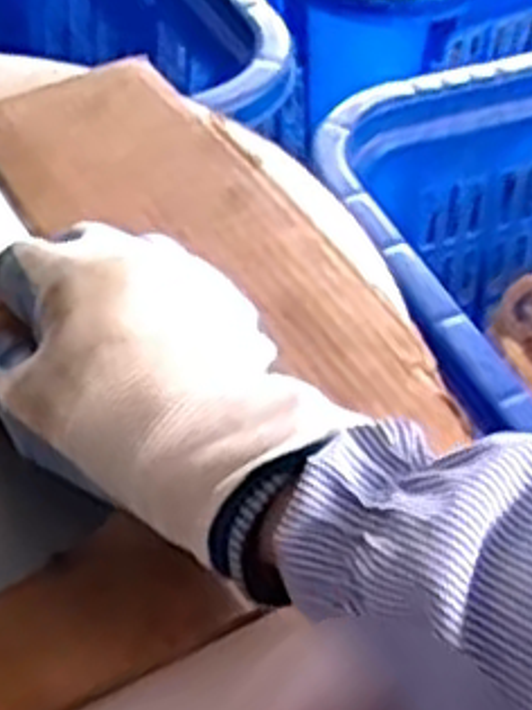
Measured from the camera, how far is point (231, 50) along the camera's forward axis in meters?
0.953

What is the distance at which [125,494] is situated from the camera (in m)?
0.435

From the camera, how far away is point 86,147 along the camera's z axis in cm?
63.4

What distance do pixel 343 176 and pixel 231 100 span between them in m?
0.112

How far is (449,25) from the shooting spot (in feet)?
3.347

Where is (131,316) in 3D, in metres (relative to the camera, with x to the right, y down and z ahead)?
(-0.044, -0.013, 0.445)

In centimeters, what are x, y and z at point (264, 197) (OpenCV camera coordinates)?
(0.0, -7.1, 60.7)

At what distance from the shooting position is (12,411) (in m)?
0.447

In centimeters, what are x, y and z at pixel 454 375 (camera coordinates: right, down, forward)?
(9.9, 1.1, 70.0)

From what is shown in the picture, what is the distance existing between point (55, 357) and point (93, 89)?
26.5 cm

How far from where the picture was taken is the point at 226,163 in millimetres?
623

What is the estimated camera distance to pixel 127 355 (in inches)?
17.12

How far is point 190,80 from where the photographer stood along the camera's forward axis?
103.6 cm

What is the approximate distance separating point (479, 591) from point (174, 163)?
31.9cm

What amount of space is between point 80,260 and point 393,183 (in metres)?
0.471

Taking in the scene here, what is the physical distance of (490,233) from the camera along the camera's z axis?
97.7 cm
